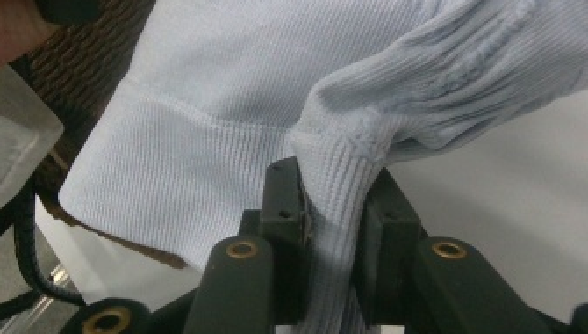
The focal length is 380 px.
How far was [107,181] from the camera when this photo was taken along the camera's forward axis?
13.7 centimetres

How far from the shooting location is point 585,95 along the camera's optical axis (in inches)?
9.70

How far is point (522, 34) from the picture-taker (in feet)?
0.303

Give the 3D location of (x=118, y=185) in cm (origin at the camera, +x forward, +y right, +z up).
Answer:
(13.6, -6.4, -0.7)

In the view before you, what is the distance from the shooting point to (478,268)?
69 millimetres

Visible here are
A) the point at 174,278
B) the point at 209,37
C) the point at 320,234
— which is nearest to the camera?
the point at 320,234

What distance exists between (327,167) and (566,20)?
0.222ft

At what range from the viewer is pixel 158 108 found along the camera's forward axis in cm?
13.8

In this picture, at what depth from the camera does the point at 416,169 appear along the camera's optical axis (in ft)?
0.876

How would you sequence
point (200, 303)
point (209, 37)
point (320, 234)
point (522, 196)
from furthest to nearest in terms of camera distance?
1. point (522, 196)
2. point (209, 37)
3. point (320, 234)
4. point (200, 303)

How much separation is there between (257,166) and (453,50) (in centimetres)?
6.7

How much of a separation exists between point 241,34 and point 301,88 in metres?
0.026

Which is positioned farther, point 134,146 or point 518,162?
point 518,162

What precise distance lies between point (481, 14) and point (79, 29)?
425 mm

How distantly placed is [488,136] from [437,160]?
0.036 meters

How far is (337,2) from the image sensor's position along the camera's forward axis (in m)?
0.104

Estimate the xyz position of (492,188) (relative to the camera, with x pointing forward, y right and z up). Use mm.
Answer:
(242, 125, -14)

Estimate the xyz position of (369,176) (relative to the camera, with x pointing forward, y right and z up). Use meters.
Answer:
(0.092, 0.018, -0.002)

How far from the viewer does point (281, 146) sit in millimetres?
126

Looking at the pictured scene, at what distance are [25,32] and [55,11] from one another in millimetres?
17

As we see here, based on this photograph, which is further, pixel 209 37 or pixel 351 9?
pixel 209 37

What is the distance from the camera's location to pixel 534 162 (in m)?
0.240

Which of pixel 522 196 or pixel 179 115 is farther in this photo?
pixel 522 196
